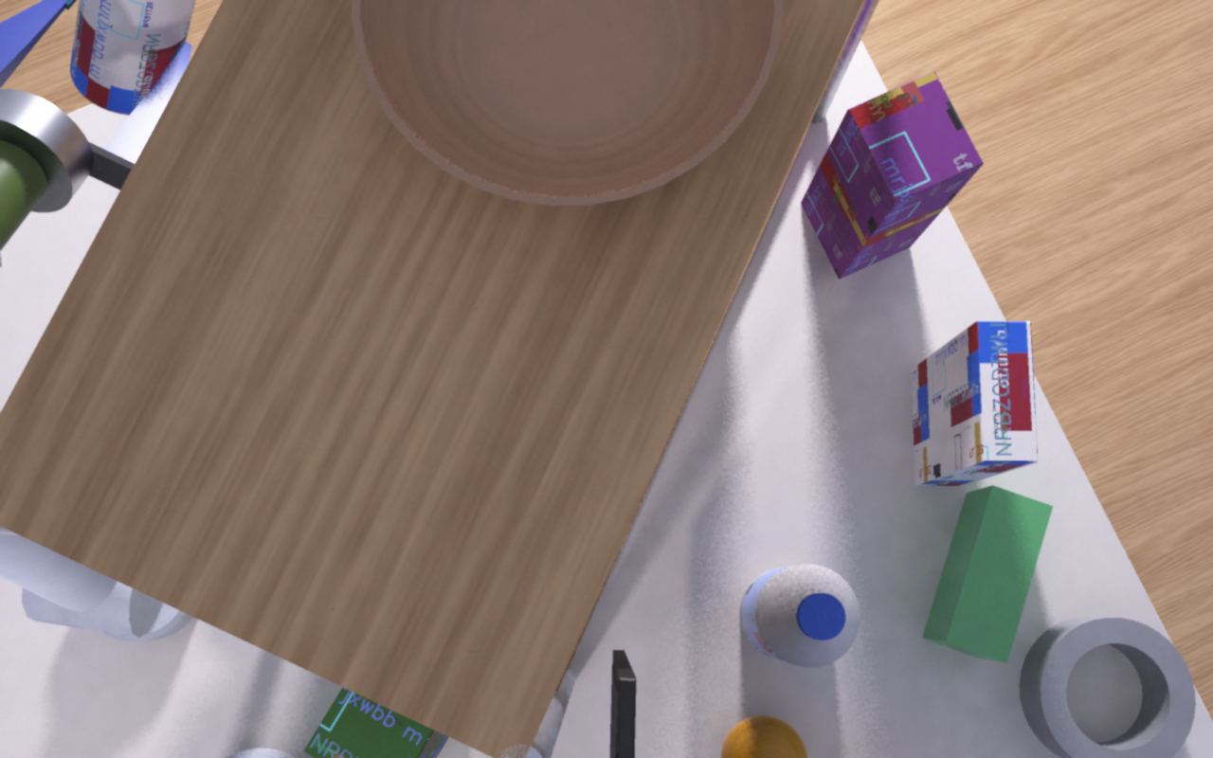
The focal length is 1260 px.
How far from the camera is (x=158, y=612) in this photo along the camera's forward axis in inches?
35.53

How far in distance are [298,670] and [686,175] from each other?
2.099 ft

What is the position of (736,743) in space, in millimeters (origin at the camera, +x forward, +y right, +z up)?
(917, 95, -265)

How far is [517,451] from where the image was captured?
1.496 ft

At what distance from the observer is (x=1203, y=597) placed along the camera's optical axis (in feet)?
6.234

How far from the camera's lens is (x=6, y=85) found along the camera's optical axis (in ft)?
6.669

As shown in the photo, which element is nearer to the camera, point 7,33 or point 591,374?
point 591,374

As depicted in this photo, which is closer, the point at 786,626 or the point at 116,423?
the point at 116,423

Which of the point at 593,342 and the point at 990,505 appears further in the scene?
the point at 990,505

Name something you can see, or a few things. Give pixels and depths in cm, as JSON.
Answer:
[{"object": "block", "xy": [987, 573], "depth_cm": 91.8}]

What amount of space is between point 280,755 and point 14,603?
244mm

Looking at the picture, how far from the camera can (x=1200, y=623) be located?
74.54 inches

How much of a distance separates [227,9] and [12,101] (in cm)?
26.9

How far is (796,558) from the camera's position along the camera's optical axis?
0.987m

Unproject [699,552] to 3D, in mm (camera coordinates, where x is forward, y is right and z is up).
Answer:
(988, 73, -136)

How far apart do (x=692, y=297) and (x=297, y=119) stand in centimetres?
16.4

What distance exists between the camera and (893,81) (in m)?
2.039

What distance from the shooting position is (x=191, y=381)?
1.509 feet
